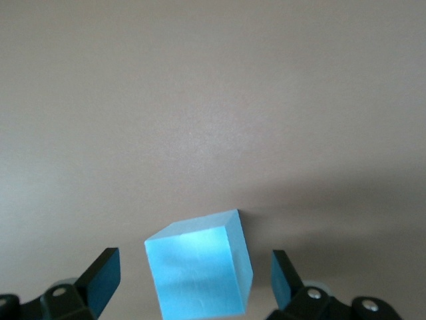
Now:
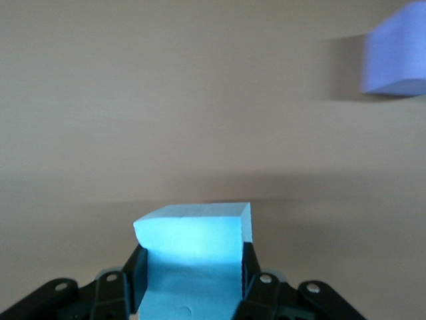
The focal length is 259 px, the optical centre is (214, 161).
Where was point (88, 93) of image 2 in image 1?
[317, 25]
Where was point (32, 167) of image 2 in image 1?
[269, 131]
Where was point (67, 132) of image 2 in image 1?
[302, 78]
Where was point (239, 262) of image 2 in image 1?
moved
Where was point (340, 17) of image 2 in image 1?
out of view
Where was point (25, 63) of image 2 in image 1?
[236, 18]
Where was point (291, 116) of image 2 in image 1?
out of view
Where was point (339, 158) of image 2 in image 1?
out of view
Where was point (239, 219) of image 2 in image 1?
moved
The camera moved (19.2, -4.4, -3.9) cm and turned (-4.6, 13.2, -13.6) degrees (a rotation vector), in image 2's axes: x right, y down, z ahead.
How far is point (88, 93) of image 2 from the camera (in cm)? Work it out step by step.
Same point in image 1: (317, 25)
Lens distortion: small
Corrected for the turn = (317, 25) rotated by (4.6, -13.2, 13.6) degrees = (286, 30)
Parallax in x = 286 - 88 = 198 px
Pixels from centre = 286 - 214 = 72 px
Depth = (focal length * move right - pixels from centre * move ahead) / parallax = (259 * 19.2 - 72 * (-3.9)) / 198 = (4972.8 - (-280.8)) / 198 = 5253.6 / 198 = 26.5 cm
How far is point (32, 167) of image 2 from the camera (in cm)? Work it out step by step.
Same point in image 1: (269, 131)
Lens distortion: small
Corrected for the turn = (269, 131) rotated by (4.6, -13.2, 13.6) degrees = (217, 117)
Parallax in x = 217 - 32 = 185 px
Pixels from centre = 217 - 214 = 3 px
Depth = (focal length * move right - pixels from centre * move ahead) / parallax = (259 * 19.2 - 3 * (-3.9)) / 185 = (4972.8 - (-11.7)) / 185 = 4984.5 / 185 = 26.9 cm
